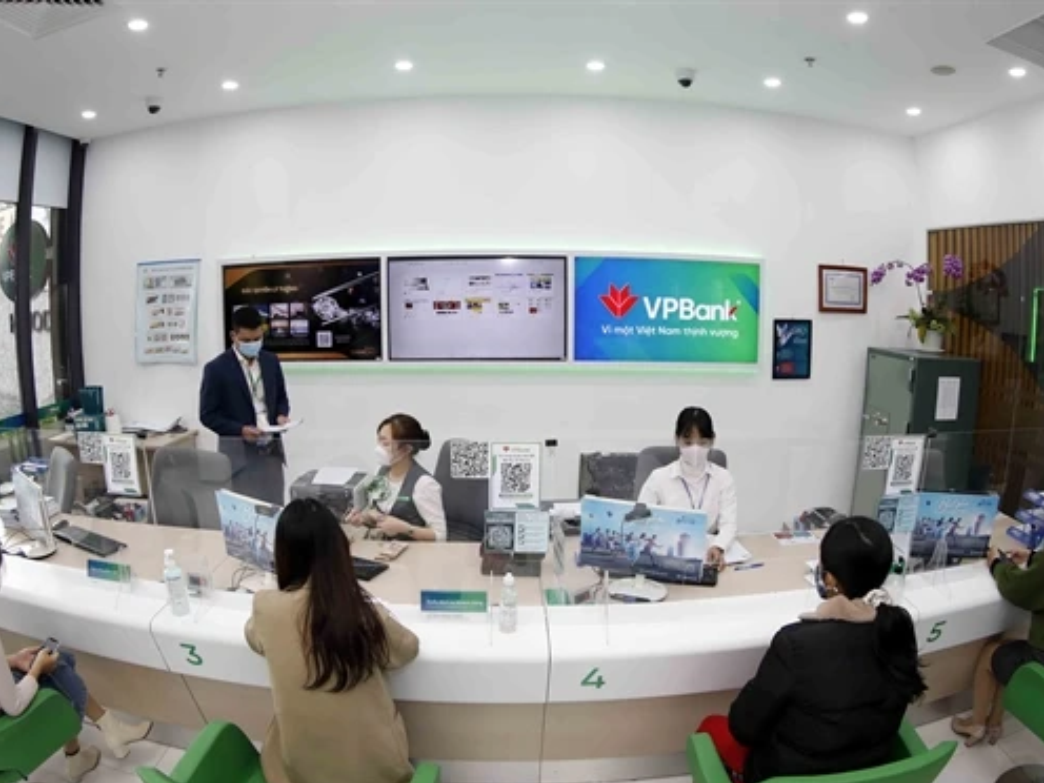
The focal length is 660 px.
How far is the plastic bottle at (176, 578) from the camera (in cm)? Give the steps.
Endpoints: (169, 548), (183, 616)
True size ≈ 23.1 cm
Size in pixels = √((183 - 169)² + (616 - 548)²) = 69 px
Depth = focal length · true size / size in pixels = 660 · 23.1 / 69 = 221.0 cm
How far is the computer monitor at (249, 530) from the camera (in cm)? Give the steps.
Endpoints: (217, 491), (272, 571)
True size ≈ 34.8 cm
Size in pixels = √((272 - 217)² + (571 - 491)²) = 97 px
Depth = focal length · true size / size in pixels = 660 · 34.8 / 97 = 236.8 cm
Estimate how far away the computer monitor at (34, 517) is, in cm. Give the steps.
Endpoints: (20, 466), (38, 558)
True size ≈ 38.9 cm
Size in pixels = √((38 - 20)² + (558 - 466)²) = 94 px
Depth = focal length · true size / size in pixels = 660 · 38.9 / 94 = 273.1 cm
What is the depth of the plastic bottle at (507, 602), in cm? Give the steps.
Endpoints: (509, 571), (507, 633)
True size ≈ 19.7 cm
Size in pixels = √((509 - 507)² + (633 - 571)²) = 62 px
Depth = focal length · true size / size in pixels = 660 · 19.7 / 62 = 209.7 cm
